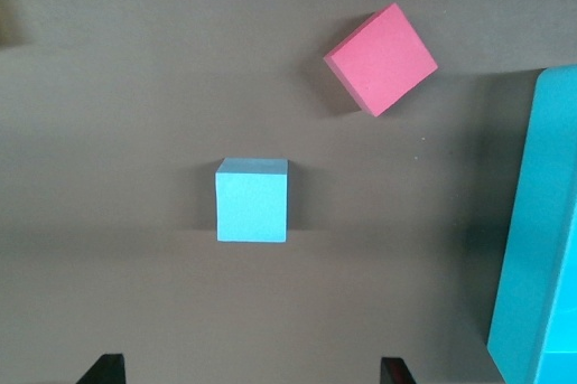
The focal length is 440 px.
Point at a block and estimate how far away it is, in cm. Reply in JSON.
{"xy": [383, 58], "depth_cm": 33.0}
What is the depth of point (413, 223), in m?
0.432
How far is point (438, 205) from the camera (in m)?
0.427
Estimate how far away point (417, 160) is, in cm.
41.2
